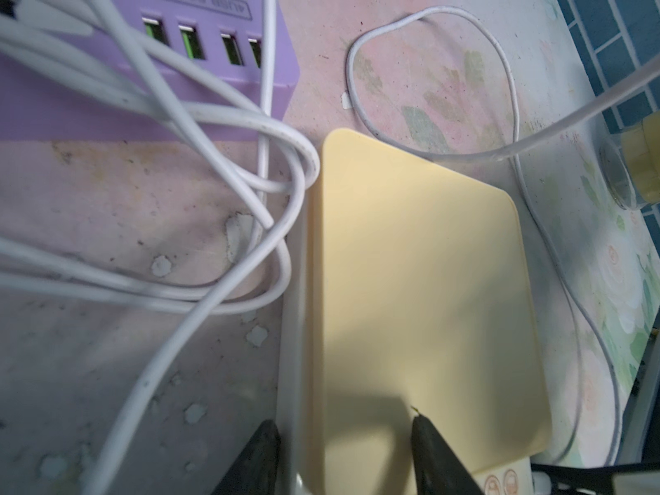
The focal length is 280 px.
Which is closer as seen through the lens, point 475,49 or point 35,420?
point 35,420

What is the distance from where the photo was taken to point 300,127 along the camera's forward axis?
0.454 ft

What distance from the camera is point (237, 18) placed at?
0.104 m

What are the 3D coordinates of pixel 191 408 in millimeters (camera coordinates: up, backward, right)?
(-49, -90, -45)

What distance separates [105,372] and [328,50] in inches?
6.68

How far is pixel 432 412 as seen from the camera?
0.097 meters

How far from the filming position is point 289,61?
106 mm

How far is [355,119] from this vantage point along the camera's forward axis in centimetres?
15.9

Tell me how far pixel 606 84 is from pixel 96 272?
70.3 cm

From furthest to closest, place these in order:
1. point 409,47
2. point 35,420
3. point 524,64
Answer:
1. point 524,64
2. point 409,47
3. point 35,420

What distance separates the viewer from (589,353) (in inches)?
9.30

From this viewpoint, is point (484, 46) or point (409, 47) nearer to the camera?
point (409, 47)

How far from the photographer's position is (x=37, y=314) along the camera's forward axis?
0.265 feet

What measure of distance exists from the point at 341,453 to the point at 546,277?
9.36 inches

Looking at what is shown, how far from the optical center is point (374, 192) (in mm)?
114

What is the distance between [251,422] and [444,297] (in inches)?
3.48

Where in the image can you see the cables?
(150, 376)

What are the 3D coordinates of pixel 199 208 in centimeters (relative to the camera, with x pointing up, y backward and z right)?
(1.3, -10.7, -4.8)
